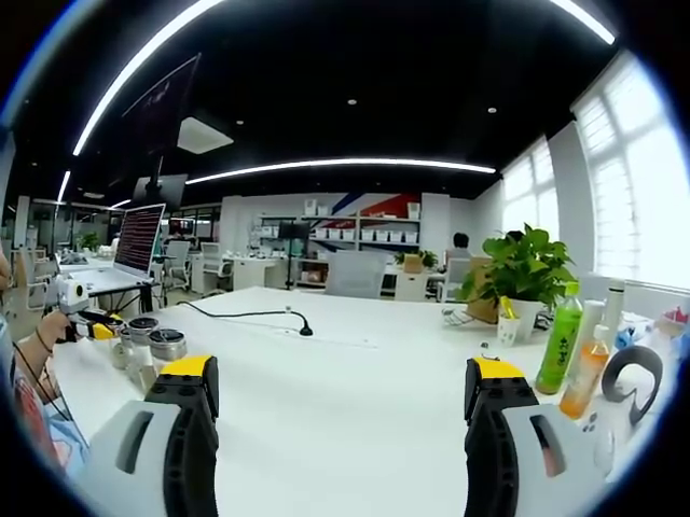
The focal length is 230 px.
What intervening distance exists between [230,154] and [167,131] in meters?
3.76

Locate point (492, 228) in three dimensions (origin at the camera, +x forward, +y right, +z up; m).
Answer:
(3.822, 2.985, 0.564)

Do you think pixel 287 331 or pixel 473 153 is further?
pixel 473 153

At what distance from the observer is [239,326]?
1.944 ft

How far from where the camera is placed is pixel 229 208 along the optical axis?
539.5 cm

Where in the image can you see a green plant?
(523, 264)

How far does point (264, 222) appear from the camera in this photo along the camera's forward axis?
18.057 ft

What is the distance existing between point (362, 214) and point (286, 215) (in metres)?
1.88

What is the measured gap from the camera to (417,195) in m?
5.08

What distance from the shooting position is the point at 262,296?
102.0cm

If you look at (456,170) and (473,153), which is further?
(456,170)

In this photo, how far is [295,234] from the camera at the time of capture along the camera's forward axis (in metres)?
3.89

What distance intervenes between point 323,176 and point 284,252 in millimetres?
2041

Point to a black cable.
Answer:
(243,315)

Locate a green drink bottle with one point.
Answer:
(561, 339)

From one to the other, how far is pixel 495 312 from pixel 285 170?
193.63 inches

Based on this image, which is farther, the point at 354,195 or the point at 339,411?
the point at 354,195

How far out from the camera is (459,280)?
7.264 feet

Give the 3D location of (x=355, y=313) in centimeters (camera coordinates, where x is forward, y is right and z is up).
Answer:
(84.9, 4.6, -21.8)

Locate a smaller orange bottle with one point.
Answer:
(585, 372)

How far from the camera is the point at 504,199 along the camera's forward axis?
129.29 inches
